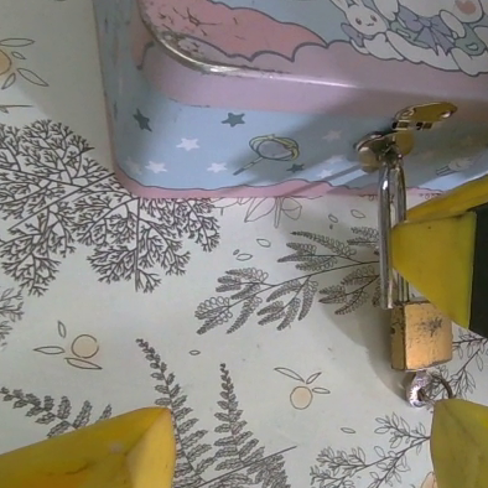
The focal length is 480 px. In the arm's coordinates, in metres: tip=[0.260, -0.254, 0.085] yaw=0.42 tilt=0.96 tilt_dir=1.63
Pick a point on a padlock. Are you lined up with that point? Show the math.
Padlock: pixel (420, 327)
Where the gripper would land if it went straight down: (204, 443)
Error right in the picture ~ 0.073 m
Error up in the picture ~ 0.039 m
Picture right, in the arm's axes = (cos(yaw), sin(yaw)) = (cos(0.42), sin(0.42)) = (0.913, 0.408)
Picture up, in the arm's axes = (-sin(yaw), cos(yaw)) = (-0.408, 0.913)
Move = error right * picture right + error up * picture up = 0.073 * (0.913, 0.408) + 0.039 * (-0.408, 0.913) = (0.051, 0.065) m
Goal = tip + move = (0.260, -0.254) + (0.051, 0.065) = (0.311, -0.189) m
Distance to move = sqrt(0.051**2 + 0.065**2) = 0.083 m
Lined up (within 0.02 m)? 0.083 >= 0.02, so no
